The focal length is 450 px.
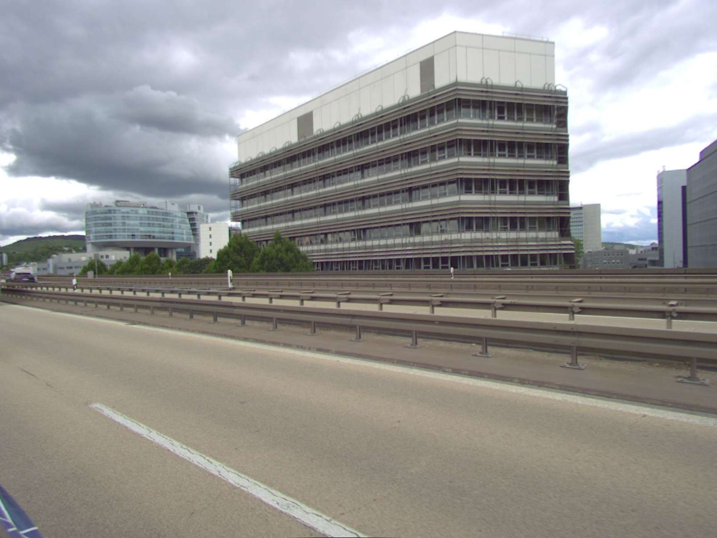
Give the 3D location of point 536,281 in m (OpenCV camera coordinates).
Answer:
(8.08, 0.57, 20.56)

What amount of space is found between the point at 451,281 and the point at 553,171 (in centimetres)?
3842

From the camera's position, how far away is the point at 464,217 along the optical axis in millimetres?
49474

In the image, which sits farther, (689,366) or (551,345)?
(551,345)

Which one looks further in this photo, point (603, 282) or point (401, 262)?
point (401, 262)

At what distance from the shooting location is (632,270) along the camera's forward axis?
19.1 metres

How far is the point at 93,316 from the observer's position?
16.0 m

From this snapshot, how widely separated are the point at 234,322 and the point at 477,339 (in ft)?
23.6

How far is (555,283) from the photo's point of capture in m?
20.0

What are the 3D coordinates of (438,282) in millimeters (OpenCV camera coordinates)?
(4259, 711, 23874)

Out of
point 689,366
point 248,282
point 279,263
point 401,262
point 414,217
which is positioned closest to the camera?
point 689,366

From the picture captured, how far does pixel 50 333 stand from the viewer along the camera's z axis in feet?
39.2

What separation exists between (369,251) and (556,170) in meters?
24.4

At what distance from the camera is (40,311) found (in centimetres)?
1991

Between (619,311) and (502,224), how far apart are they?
4724 centimetres

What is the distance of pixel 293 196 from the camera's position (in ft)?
243

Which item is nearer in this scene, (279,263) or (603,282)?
(603,282)

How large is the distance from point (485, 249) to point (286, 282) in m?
26.5

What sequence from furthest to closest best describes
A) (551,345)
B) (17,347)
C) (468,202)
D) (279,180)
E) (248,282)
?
(279,180), (468,202), (248,282), (17,347), (551,345)

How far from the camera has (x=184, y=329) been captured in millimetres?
11660

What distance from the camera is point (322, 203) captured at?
2629 inches

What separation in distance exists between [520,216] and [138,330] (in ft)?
154

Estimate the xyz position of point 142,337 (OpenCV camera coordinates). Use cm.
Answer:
(-524, 162, 1071)
